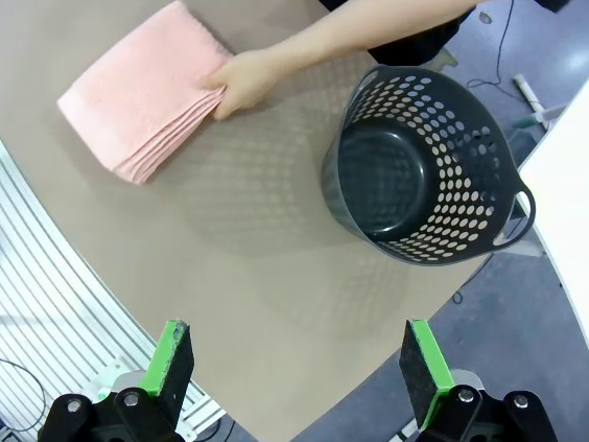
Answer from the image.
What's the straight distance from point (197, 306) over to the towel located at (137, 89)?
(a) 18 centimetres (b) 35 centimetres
b

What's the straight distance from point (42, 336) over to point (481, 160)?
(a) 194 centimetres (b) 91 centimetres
b

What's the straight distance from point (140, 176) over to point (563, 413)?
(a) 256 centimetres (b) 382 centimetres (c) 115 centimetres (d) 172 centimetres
a

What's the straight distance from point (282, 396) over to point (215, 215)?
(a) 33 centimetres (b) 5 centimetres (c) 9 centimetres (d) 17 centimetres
a

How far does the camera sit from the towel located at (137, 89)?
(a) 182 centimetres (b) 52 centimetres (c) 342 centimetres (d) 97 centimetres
b

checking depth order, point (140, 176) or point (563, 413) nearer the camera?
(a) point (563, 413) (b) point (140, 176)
b

